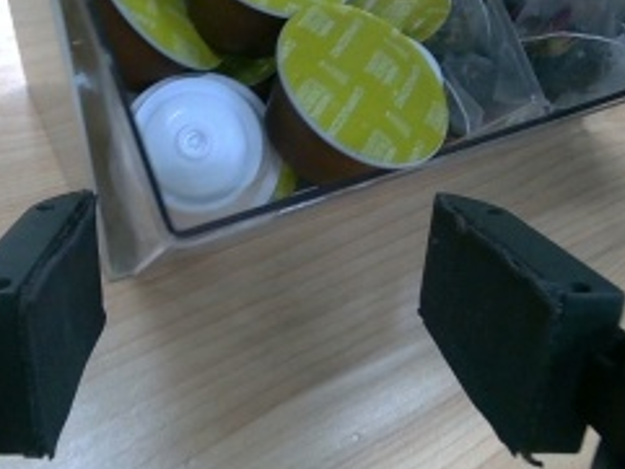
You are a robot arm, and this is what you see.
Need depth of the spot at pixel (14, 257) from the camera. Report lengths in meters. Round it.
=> Approximately 0.07 m.
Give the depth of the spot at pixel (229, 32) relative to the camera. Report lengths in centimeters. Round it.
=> Roughly 17 cm from the viewpoint.
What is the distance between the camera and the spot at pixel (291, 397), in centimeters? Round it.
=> Its depth is about 19 cm.
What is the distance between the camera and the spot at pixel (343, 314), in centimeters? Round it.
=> Close to 22 cm.
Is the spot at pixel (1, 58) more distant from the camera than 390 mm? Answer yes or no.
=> no
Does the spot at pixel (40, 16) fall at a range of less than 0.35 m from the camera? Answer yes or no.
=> yes
